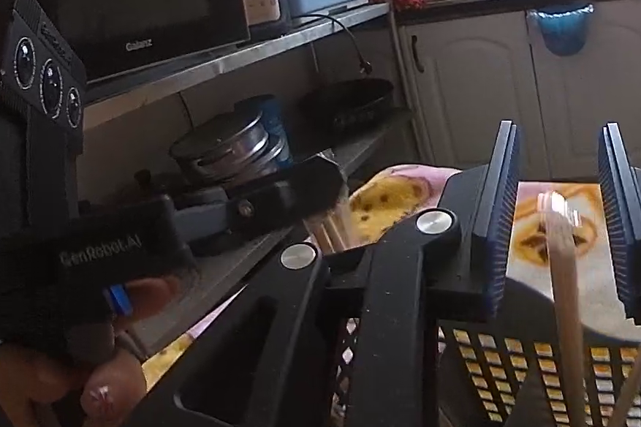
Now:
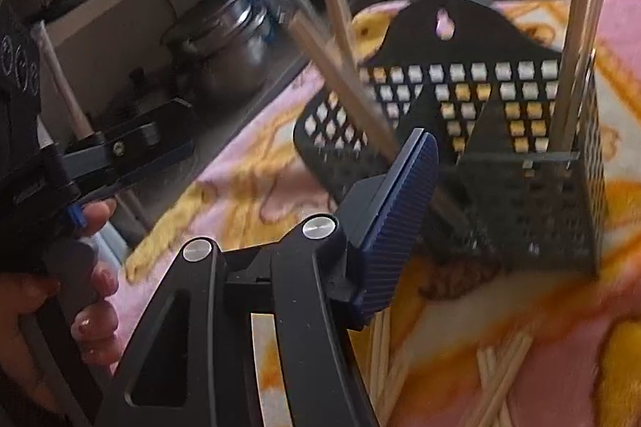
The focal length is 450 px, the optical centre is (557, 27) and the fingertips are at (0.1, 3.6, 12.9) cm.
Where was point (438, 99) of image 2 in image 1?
[462, 360]
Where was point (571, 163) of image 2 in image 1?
out of view
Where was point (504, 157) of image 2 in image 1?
out of view
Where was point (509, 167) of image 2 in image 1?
out of view
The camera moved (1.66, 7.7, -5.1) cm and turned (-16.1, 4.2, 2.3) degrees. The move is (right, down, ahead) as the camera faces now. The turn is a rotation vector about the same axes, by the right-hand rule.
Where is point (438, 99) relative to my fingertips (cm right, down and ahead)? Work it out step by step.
Same point in image 1: (462, 360)
Lens distortion: too large to triangulate
Estimated depth ≈ 28.5 cm
Right of the camera ≈ -7.8 cm
Down from the camera ≈ 4.7 cm
Offset = (right, down, depth) − fingertips = (-7.8, 4.7, 28.5) − (0.1, 3.6, 12.9) = (-7.9, 1.1, 15.6) cm
Would the fingertips close on that exact spot? no
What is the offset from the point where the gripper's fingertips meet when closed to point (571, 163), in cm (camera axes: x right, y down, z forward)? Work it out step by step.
Same point in image 1: out of view, so can't triangulate
Estimated depth ≈ 20.0 cm
Right of the camera ≈ 0.6 cm
Down from the camera ≈ 6.2 cm
Offset = (right, down, depth) − fingertips = (0.6, 6.2, 20.0) − (0.1, 3.6, 12.9) = (0.5, 2.6, 7.1) cm
Would the fingertips close on that exact spot? no
